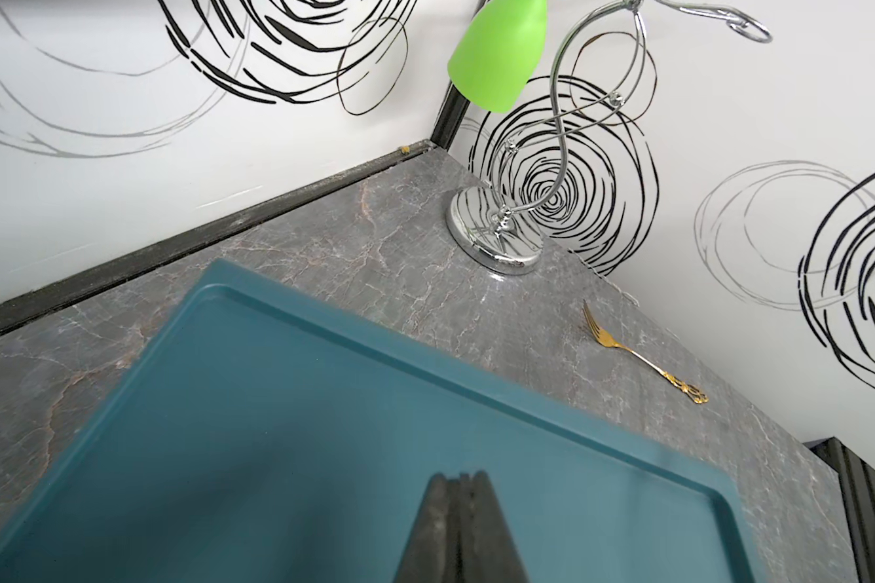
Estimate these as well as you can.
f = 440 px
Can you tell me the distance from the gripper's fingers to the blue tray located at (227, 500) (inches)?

2.2 inches

